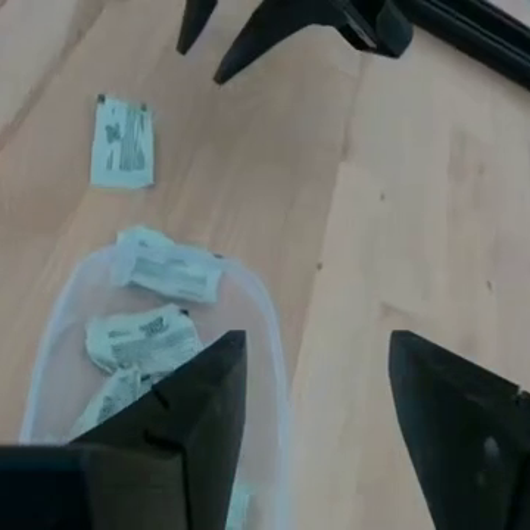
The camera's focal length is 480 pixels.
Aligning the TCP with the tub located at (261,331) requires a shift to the left.
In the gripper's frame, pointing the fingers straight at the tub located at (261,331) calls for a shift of 0.6 inches to the left and 2.7 inches down.
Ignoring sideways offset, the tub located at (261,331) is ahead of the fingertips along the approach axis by 5.4 inches.
